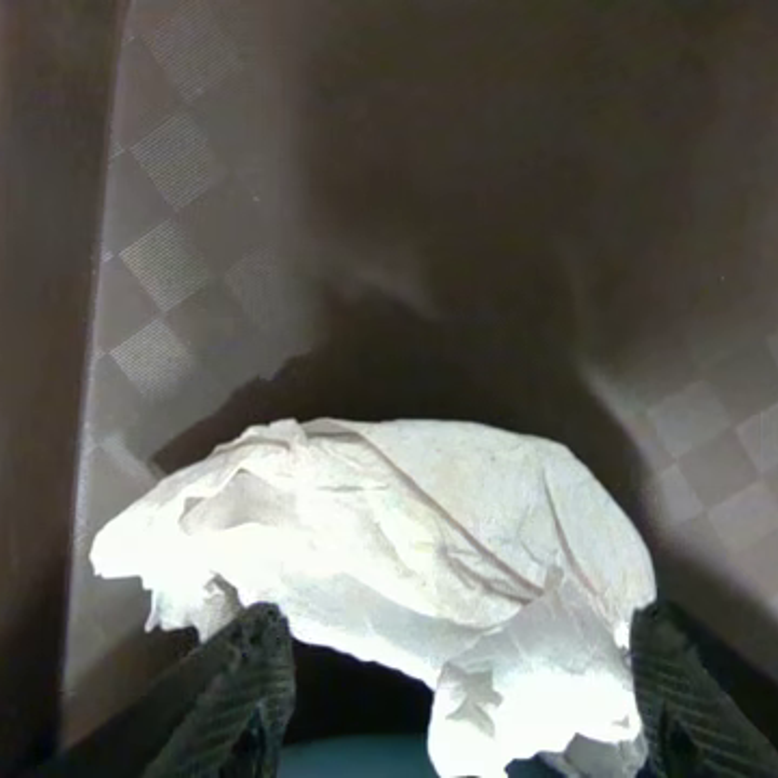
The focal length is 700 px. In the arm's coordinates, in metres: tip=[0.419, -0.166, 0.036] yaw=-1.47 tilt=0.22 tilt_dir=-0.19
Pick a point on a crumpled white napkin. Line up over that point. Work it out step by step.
Crumpled white napkin: pixel (405, 539)
Spot straight below the gripper: (446, 630)
Offset right in the picture ≈ -0.005 m
Offset up in the picture ≈ 0.011 m
Picture right, in the arm's axes = (cos(yaw), sin(yaw)) = (cos(-1.47), sin(-1.47)) = (0.101, -0.995)
Picture up, in the arm's axes = (-sin(yaw), cos(yaw)) = (0.995, 0.101)
Move = offset right × picture right + offset up × picture up = -0.005 × (0.101, -0.995) + 0.011 × (0.995, 0.101) = (0.010, 0.006) m
Goal = tip + move = (0.419, -0.166) + (0.010, 0.006) = (0.429, -0.160) m
Distance to move = √(0.010² + 0.006²) = 0.012 m
Lined up before moving (within 0.02 m)? 0.012 < 0.02, so yes
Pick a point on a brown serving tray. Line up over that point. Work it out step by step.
Brown serving tray: pixel (774, 238)
Spot straight below the gripper: (446, 630)
Offset right in the picture ≈ 0.061 m
Offset up in the picture ≈ 0.053 m
Picture right, in the arm's axes = (cos(yaw), sin(yaw)) = (cos(-1.47), sin(-1.47)) = (0.101, -0.995)
Picture up, in the arm's axes = (-sin(yaw), cos(yaw)) = (0.995, 0.101)
Move = offset right × picture right + offset up × picture up = 0.061 × (0.101, -0.995) + 0.053 × (0.995, 0.101) = (0.059, -0.055) m
Goal = tip + move = (0.419, -0.166) + (0.059, -0.055) = (0.478, -0.221) m
Distance to move = √(0.059² + (-0.055)²) = 0.081 m
Lined up before moving (within 0.02 m)? 0.081 ≥ 0.02, so no
